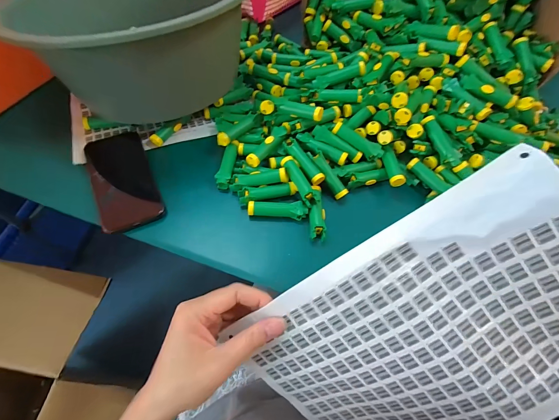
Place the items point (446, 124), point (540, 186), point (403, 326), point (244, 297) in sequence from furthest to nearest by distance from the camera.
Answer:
point (446, 124) → point (244, 297) → point (403, 326) → point (540, 186)

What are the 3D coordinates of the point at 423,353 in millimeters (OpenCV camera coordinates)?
(115, 114, 226)

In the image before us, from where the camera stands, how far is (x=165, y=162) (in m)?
0.438

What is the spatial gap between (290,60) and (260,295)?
0.439 m

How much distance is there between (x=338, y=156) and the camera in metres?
0.421

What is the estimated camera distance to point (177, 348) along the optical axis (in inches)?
8.92

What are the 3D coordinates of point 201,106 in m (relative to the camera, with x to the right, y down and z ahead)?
(-0.123, -0.163, 0.447)

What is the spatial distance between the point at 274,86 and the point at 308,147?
0.141m

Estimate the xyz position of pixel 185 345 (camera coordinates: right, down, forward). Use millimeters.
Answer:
(-74, 107, 226)

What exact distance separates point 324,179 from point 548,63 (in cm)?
42.0

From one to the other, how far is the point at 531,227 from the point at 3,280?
0.794 metres

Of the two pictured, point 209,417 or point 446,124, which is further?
point 446,124

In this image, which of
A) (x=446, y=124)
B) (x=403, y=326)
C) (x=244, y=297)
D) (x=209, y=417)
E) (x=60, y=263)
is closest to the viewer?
(x=403, y=326)

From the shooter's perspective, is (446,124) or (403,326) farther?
(446,124)

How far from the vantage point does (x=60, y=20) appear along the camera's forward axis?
0.394 metres

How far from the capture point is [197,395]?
0.219m

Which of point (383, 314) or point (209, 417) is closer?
point (383, 314)

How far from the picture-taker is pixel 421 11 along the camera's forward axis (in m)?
0.462

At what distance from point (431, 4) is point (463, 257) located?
0.449 meters

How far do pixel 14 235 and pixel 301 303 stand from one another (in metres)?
0.970

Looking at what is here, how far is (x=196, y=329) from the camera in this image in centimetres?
23.0

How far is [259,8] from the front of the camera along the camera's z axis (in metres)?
0.625

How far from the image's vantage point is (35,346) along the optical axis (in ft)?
1.927
